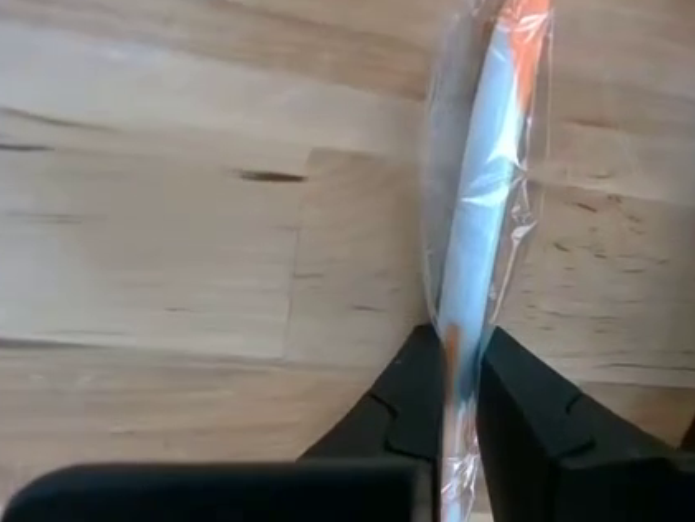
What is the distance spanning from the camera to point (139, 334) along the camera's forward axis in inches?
4.24

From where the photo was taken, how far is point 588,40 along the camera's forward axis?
0.081 metres

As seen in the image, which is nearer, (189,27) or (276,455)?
(189,27)

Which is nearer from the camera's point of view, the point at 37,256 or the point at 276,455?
the point at 37,256

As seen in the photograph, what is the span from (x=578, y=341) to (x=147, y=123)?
9.3 centimetres

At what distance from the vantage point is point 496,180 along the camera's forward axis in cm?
8.8

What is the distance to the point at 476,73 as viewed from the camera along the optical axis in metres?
0.082

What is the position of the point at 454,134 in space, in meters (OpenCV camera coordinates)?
(0.018, -0.021, 0.087)

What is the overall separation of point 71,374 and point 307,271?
2.04 inches

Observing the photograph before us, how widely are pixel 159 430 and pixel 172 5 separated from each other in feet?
0.276

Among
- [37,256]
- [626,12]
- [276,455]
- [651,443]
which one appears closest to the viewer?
[651,443]

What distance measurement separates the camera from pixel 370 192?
9.4 centimetres

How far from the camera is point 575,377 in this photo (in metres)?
0.115

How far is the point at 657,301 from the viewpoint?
106mm

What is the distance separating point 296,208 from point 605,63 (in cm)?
5.8

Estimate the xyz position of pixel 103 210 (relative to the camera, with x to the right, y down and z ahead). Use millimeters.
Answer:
(-41, -9, 95)

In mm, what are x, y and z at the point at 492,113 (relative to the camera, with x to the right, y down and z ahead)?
(24, -24, 84)

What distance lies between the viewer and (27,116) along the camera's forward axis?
88 mm

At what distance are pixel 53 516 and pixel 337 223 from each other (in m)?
0.066

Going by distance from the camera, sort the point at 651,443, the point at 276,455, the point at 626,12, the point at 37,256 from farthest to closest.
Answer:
the point at 276,455 → the point at 37,256 → the point at 626,12 → the point at 651,443

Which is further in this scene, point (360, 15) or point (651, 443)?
point (360, 15)

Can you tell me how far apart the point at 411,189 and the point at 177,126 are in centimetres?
3.9

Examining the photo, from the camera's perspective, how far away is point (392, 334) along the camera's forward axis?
0.355 feet
